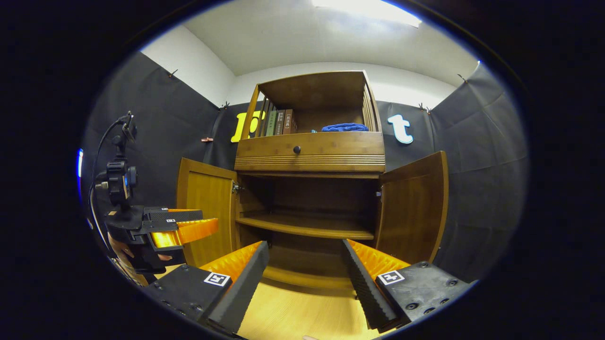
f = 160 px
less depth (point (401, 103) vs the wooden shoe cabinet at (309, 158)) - the wooden shoe cabinet at (309, 158)
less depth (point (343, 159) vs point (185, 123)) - point (343, 159)
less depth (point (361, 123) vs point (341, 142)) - point (341, 142)
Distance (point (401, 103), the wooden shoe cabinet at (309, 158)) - 1.317 metres
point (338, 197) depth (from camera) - 0.830 metres
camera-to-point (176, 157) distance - 0.794 metres
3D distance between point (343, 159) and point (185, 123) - 1.177 metres
